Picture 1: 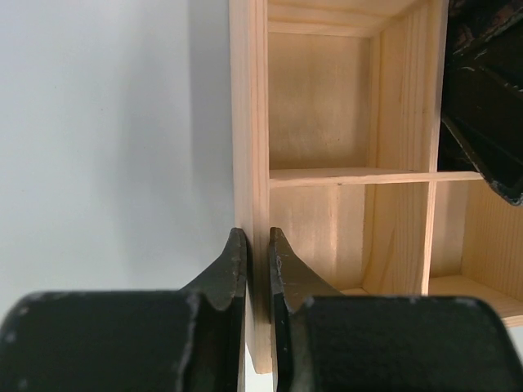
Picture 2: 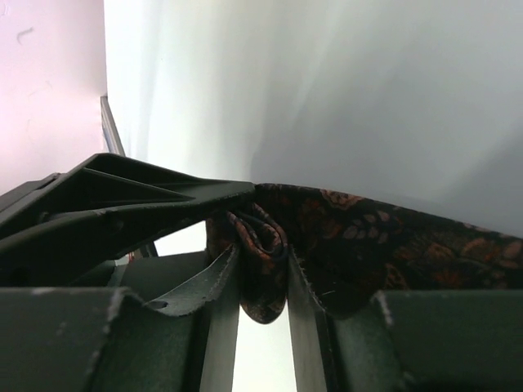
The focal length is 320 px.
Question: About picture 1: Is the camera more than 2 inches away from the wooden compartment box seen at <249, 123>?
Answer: yes

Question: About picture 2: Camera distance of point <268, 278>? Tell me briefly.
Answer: Approximately 5.0 inches.

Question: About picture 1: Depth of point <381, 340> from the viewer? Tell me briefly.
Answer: Depth: 1.2 inches.

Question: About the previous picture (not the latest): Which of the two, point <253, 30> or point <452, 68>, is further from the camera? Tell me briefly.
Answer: Probably point <452, 68>.

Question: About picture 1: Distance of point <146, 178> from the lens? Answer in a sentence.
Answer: That's 6.2 inches.

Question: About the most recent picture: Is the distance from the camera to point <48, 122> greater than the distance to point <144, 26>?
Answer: yes

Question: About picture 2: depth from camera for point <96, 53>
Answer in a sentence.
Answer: Point <96, 53> sits about 23.4 inches away.

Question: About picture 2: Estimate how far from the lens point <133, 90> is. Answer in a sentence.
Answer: The camera is 17.0 inches from point <133, 90>.

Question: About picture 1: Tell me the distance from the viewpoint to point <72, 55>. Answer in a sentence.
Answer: The depth is 5.6 inches.

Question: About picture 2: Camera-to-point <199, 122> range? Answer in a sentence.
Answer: It's 9.9 inches away.

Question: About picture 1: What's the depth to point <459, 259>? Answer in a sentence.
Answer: I'd estimate 8.6 inches.

